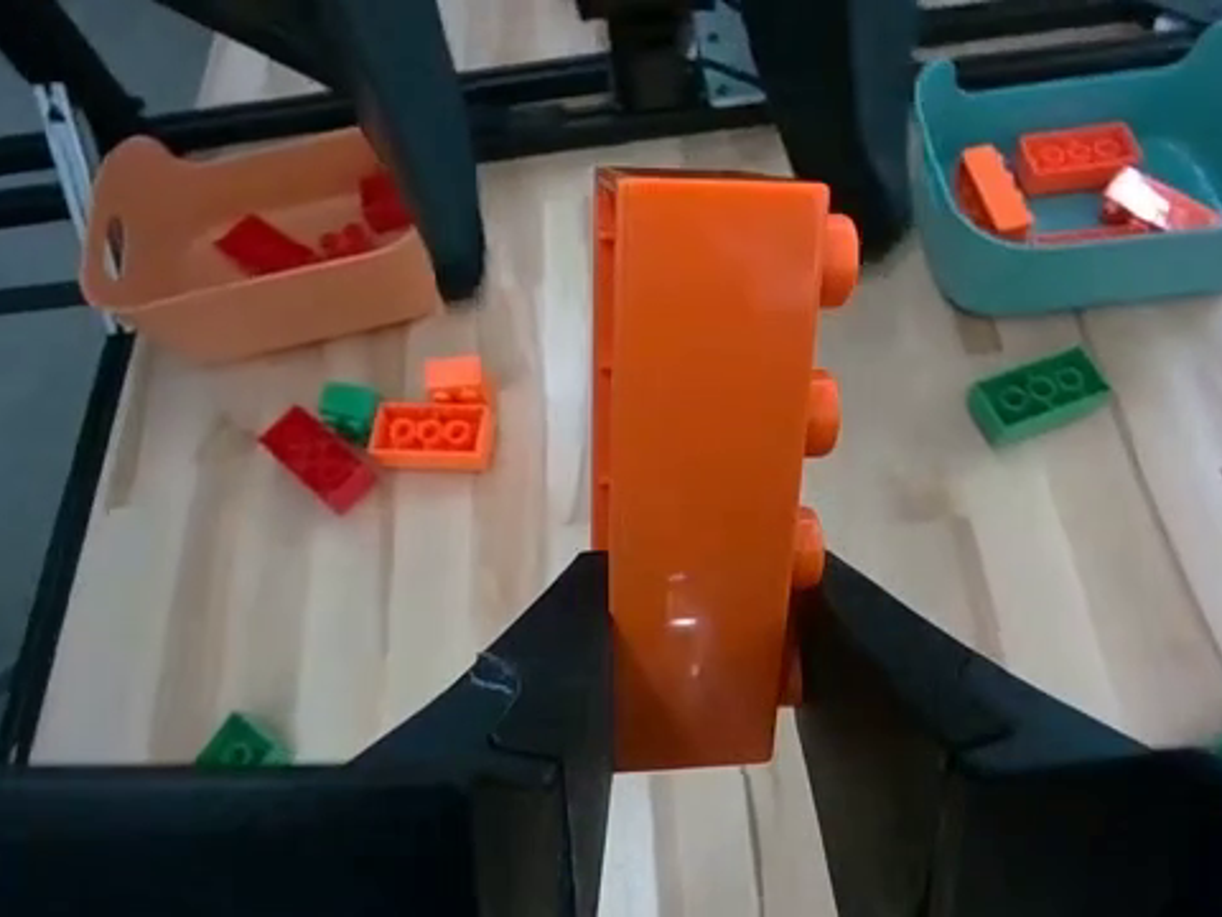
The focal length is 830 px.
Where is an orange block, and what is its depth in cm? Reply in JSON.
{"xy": [701, 436], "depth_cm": 8.3}
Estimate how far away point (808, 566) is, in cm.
9.1
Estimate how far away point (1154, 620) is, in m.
0.395
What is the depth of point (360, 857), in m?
0.035
